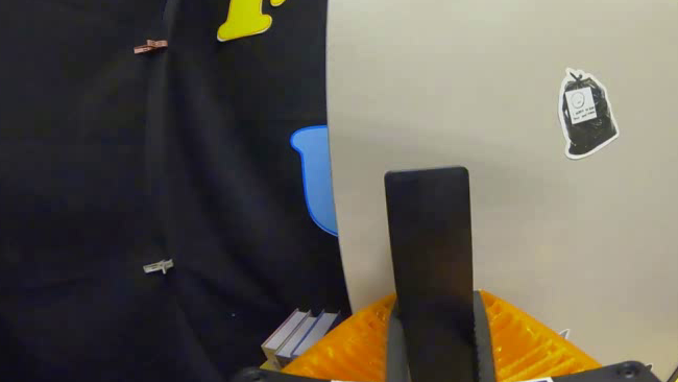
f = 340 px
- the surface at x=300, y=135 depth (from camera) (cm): 76.8
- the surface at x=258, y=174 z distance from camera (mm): 816
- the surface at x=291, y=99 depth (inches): 29.5
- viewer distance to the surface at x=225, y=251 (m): 0.866
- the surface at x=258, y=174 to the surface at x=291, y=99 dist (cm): 21.7
